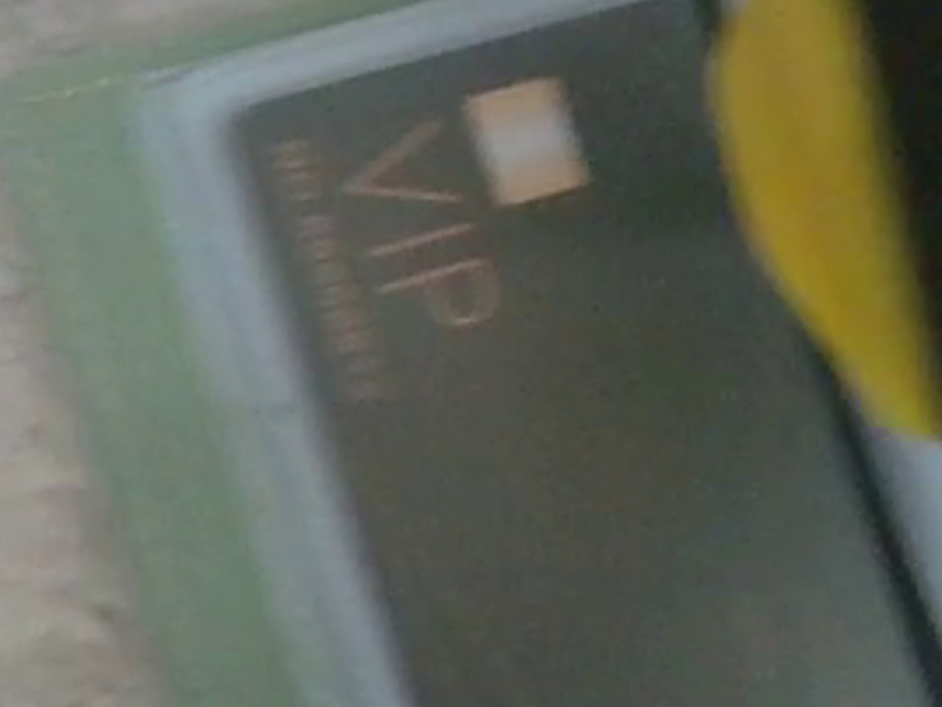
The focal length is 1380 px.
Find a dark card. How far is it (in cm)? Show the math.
Position in the image: (688, 701)
Opposite edges: (370, 558), (829, 385)
Size in pixels = sqrt((829 - 370)^2 + (558 - 385)^2) = 491 px
Actual size: about 4.7 cm
Depth = focal length * actual size / size in pixels = 1380 * 4.7 / 491 = 13.2 cm
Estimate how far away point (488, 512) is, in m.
0.13
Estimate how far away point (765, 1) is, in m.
0.08
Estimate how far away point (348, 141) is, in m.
0.13
